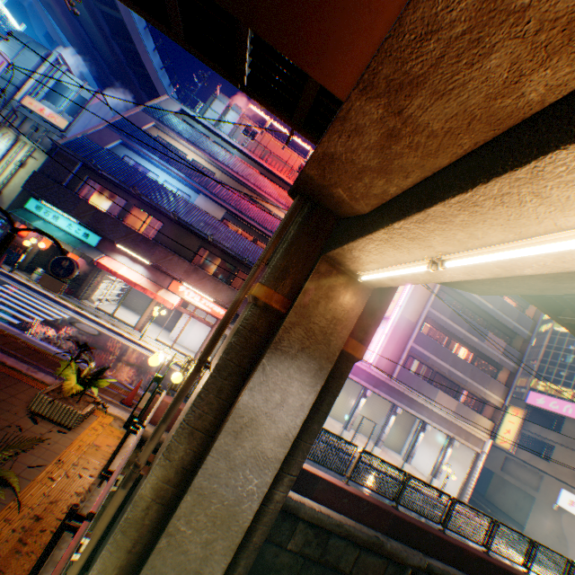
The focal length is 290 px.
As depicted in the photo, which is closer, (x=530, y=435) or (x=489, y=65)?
(x=489, y=65)

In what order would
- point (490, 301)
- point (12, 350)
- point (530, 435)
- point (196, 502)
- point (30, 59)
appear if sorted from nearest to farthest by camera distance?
point (196, 502) < point (12, 350) < point (30, 59) < point (490, 301) < point (530, 435)

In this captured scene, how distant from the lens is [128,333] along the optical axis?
54.9 feet

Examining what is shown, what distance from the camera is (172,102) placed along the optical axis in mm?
24062

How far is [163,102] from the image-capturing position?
2347cm

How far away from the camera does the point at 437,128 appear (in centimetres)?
308

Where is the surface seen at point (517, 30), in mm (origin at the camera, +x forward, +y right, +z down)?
(2082, 1662, -1864)

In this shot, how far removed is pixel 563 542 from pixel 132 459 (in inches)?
1393

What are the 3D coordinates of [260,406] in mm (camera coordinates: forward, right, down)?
(6215, -592, 2573)

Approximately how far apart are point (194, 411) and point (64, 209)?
16510mm

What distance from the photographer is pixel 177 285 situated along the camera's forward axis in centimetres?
1869

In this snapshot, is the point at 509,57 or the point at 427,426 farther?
the point at 427,426

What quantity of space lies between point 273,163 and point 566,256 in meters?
26.9

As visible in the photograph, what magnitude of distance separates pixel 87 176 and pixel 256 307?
59.1 ft

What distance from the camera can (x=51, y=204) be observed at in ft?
53.8

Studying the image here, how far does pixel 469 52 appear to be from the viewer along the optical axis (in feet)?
7.70

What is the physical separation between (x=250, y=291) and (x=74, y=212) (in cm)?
1521

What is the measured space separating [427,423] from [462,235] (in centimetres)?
2335

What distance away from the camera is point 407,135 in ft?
11.0

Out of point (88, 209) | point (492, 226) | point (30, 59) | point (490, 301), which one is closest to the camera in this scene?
point (492, 226)

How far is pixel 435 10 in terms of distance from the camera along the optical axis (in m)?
2.22

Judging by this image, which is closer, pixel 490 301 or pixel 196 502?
pixel 196 502

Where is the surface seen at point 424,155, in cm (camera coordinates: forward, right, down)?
(350, 167, -160)
